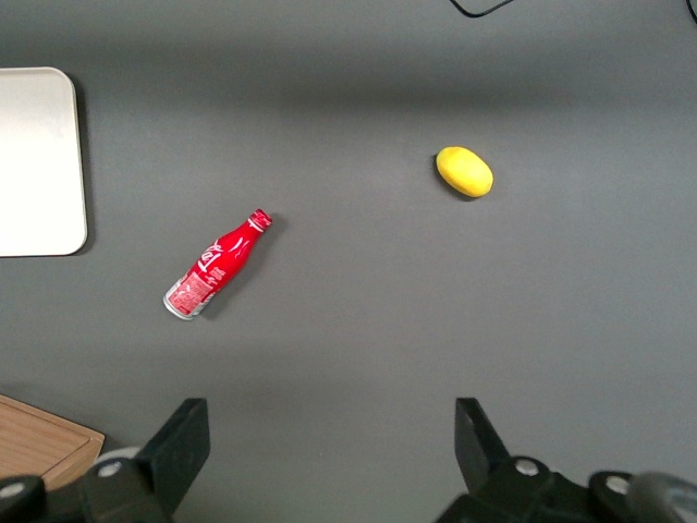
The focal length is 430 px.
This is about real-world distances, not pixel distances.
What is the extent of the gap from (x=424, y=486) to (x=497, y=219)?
40.3 centimetres

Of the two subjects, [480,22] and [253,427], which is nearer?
[480,22]

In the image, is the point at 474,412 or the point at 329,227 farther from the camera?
the point at 329,227

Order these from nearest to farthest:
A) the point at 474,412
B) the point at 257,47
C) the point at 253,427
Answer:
the point at 474,412 → the point at 257,47 → the point at 253,427

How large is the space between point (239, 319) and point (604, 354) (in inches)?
20.38

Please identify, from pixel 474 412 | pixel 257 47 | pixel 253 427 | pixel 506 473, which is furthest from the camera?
pixel 253 427

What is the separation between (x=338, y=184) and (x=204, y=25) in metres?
0.261

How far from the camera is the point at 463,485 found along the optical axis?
2.219 feet

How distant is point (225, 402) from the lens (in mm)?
617

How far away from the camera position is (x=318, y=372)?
61.3cm

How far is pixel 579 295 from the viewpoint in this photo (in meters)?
0.603

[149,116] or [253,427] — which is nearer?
[149,116]

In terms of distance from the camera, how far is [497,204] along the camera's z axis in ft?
1.918

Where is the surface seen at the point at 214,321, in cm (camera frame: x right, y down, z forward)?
(-19.6, 8.8, 59.9)

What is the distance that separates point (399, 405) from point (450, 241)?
0.247 meters

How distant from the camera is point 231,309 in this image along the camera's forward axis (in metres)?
0.598

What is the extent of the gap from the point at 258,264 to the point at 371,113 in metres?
0.253

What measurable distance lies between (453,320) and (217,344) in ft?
1.089

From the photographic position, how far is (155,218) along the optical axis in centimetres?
58.2

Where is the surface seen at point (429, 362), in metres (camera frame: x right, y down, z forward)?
(0.106, 0.148, 0.613)

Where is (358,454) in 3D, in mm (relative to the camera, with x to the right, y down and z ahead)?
(5, 286, 631)

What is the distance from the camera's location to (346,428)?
62.5 cm

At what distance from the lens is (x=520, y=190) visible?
0.583m
